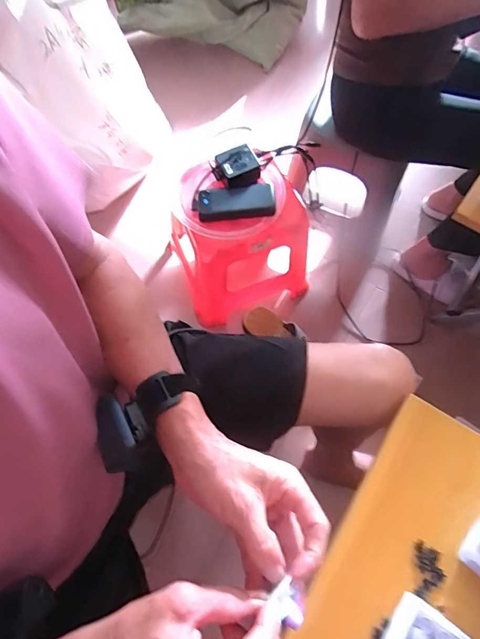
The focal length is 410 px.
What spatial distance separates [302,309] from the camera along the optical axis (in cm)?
107.8

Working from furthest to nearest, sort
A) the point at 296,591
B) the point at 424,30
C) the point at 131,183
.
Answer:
the point at 131,183 → the point at 424,30 → the point at 296,591

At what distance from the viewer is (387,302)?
1059 mm

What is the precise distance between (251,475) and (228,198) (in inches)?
23.56

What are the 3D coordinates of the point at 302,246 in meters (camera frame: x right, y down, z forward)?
(0.132, -0.155, 0.869)

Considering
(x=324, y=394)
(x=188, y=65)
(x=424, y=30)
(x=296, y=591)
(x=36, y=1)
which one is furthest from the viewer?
(x=188, y=65)

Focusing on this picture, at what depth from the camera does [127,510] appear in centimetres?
54.8

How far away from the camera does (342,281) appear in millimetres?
1030

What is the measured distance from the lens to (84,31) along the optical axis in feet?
2.536

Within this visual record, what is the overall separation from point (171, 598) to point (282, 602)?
78 mm

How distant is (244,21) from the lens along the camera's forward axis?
3.818 feet

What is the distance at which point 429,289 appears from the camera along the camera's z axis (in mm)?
1027

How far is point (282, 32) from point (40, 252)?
1.284m

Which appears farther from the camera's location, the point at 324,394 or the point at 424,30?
the point at 424,30

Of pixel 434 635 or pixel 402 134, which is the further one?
pixel 402 134

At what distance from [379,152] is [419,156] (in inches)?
2.90

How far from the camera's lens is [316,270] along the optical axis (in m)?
1.075

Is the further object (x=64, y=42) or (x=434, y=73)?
(x=64, y=42)

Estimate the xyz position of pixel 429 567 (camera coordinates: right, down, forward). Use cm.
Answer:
(17.4, 22.7, 37.6)

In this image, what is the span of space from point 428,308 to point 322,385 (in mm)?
675

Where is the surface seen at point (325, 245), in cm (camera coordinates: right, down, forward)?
(22.3, -19.3, 106.7)

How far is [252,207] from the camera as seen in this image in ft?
2.585

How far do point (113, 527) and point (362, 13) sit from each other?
0.853 meters
